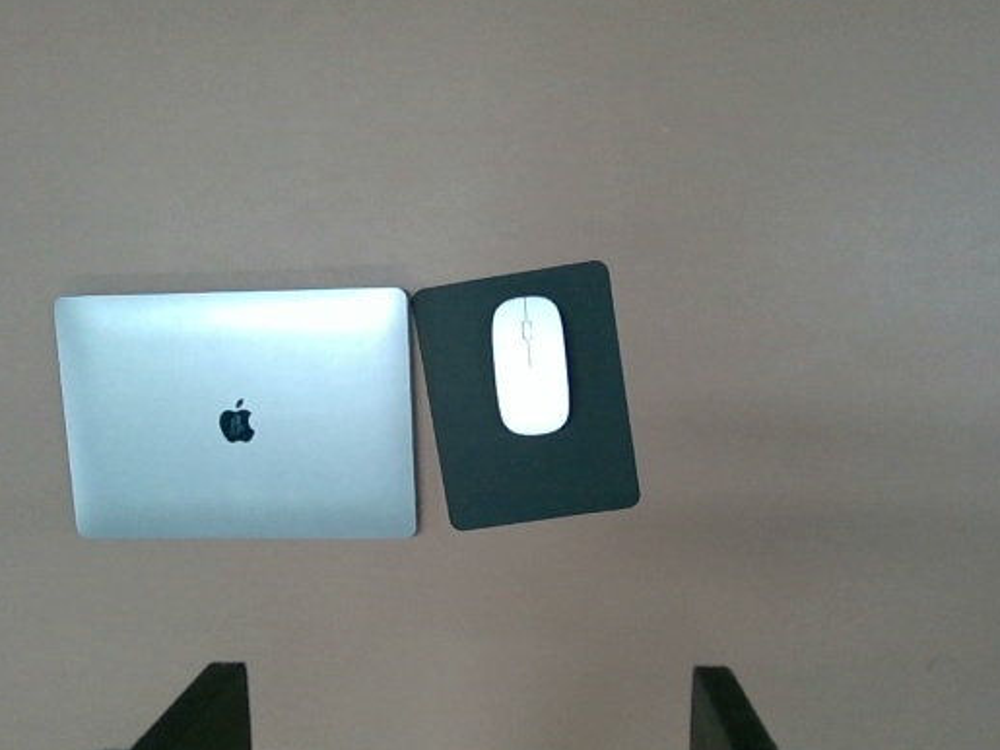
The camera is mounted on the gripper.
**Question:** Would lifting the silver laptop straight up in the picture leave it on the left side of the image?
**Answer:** yes

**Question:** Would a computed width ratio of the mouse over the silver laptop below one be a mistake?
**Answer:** no

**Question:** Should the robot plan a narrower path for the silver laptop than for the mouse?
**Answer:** no

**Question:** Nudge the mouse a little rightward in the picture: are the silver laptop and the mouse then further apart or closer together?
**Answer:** further apart

